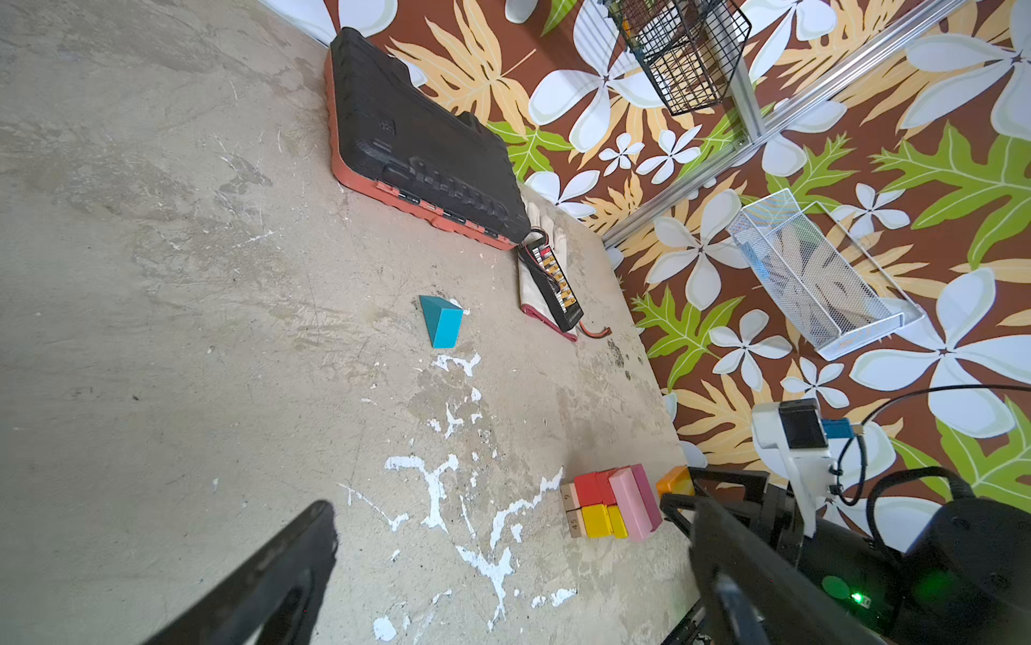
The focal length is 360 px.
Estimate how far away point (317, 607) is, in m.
0.087
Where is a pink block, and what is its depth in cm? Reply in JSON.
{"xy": [624, 485], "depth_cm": 37.7}
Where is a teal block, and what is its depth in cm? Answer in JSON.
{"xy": [442, 314], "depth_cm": 36.2}
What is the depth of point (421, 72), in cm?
54.5
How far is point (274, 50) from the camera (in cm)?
38.7
